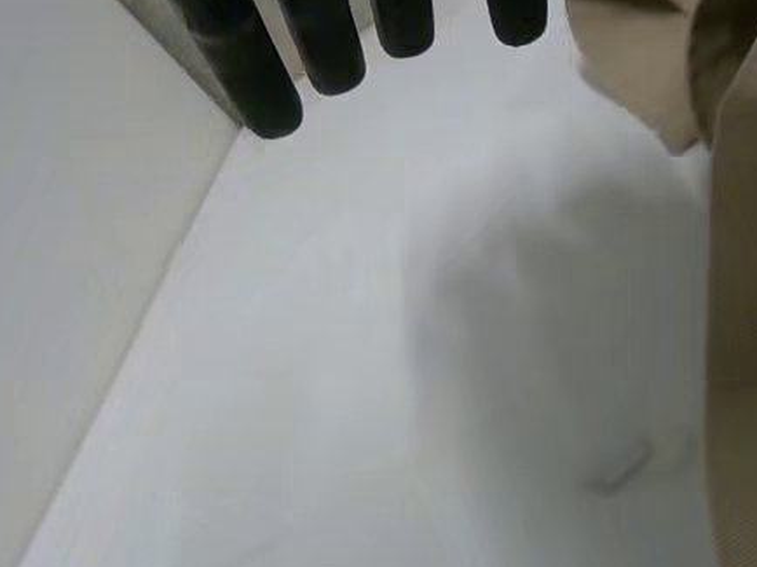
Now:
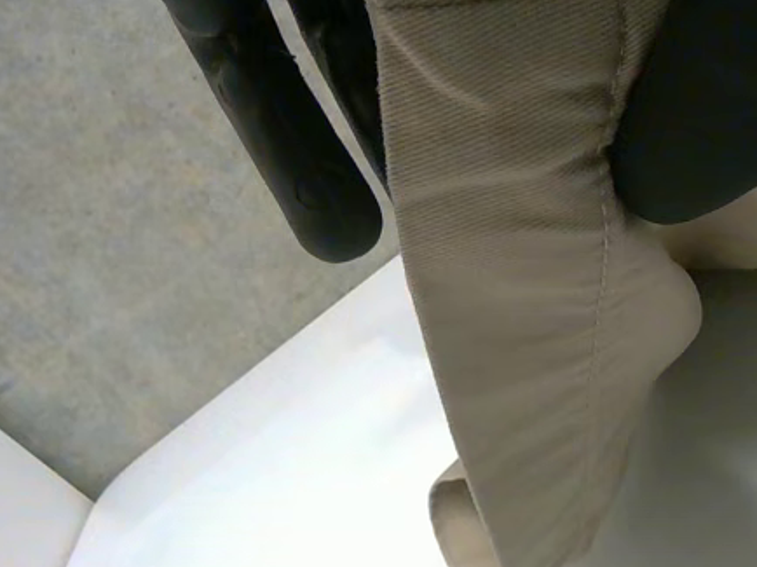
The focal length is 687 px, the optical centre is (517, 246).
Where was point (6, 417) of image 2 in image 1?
[152, 23]
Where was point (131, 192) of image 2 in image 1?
out of view
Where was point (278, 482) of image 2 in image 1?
[452, 72]
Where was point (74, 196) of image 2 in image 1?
out of view
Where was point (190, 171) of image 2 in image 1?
out of view
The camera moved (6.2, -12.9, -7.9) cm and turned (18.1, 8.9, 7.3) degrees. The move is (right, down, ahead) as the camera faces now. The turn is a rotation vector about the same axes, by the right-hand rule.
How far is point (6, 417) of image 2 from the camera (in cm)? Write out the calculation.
Match in image 1: (152, 23)
Lens distortion: too large to triangulate
Estimated depth ≈ 66.4 cm
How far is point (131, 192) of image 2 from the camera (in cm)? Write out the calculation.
Match in image 1: out of view, so can't triangulate
Estimated depth ≈ 65.3 cm
